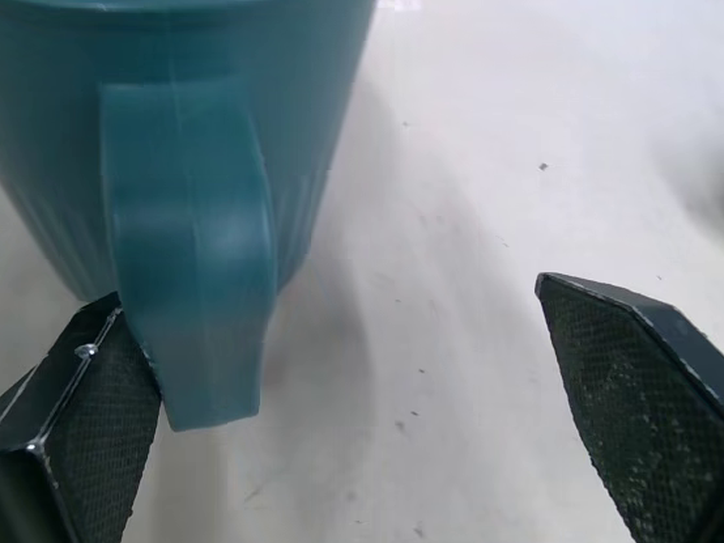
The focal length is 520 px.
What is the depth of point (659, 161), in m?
0.188
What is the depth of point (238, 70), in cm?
6.8
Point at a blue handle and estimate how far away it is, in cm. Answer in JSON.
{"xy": [187, 192], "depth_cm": 5.8}
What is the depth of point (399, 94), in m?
0.191
